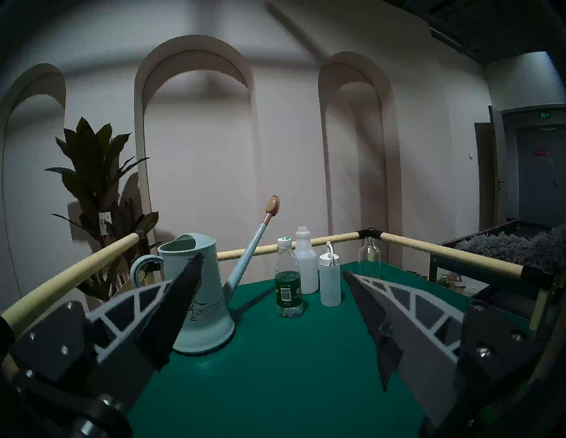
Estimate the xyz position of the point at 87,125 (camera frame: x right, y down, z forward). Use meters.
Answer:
(-0.937, -0.449, 0.875)

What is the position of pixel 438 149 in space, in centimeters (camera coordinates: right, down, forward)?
(170.2, -73.2, 207.6)

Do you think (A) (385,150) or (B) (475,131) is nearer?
(A) (385,150)

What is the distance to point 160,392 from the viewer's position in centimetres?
28.6

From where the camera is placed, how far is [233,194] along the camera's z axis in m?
1.655

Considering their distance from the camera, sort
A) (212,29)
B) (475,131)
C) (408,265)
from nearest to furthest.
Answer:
(212,29) < (408,265) < (475,131)

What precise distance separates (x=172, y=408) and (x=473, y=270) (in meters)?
0.689

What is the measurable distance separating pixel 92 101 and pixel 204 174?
2.924ft

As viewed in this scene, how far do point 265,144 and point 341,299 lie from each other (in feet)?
4.082

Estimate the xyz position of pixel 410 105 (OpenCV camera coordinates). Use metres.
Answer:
(1.294, -1.108, 1.921)

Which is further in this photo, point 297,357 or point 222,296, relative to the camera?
point 222,296

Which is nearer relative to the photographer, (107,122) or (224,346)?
(224,346)

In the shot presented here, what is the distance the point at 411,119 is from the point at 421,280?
1.959 m

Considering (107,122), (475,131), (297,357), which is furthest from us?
(475,131)

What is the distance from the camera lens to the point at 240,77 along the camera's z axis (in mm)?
1599

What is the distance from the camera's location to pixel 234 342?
0.416 meters

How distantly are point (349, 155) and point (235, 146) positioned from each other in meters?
1.050

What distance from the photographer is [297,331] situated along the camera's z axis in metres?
0.441

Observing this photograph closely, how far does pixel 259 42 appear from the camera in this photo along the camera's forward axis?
1.435 meters

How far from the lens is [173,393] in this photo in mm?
288

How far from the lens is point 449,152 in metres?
2.141

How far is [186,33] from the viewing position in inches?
49.85

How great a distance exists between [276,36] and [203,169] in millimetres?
1170
